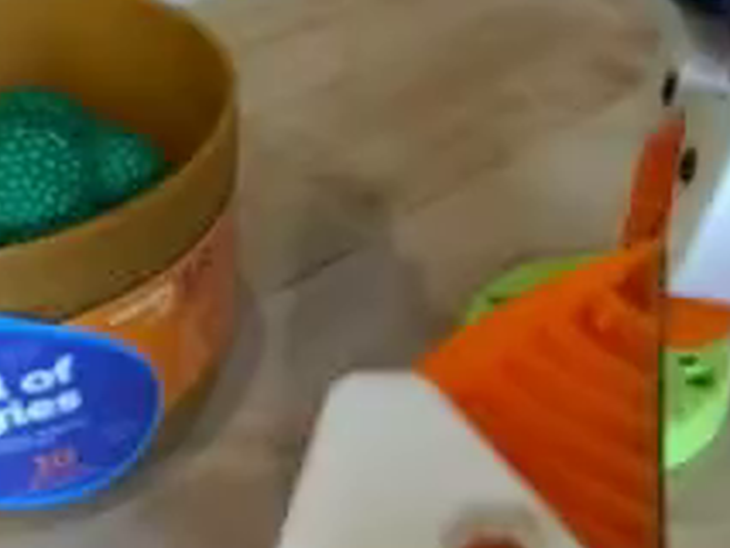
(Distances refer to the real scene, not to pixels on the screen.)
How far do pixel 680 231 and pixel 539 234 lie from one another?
0.567 ft

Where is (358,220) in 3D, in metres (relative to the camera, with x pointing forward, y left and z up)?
(0.470, 0.002, 0.020)

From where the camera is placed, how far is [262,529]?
36.0cm

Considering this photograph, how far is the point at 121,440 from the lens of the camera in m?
0.35

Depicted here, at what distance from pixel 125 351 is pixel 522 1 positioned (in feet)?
1.13

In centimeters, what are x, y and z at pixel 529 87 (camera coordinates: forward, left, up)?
(54.6, -7.2, 8.2)

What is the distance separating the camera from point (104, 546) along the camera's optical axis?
0.36m

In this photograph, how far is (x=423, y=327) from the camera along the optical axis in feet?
1.39

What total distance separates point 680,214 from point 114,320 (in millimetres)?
139

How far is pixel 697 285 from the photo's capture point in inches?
11.55

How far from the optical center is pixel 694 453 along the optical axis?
370mm

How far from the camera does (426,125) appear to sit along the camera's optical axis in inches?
20.49

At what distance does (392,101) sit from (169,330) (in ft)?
0.72

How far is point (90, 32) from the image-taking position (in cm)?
40.3

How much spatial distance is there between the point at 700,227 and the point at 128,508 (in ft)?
0.59

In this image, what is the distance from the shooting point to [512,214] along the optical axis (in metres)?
0.47

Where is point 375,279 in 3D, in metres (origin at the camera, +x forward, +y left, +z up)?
(0.443, -0.004, -0.002)

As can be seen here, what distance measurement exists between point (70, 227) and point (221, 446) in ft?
0.31
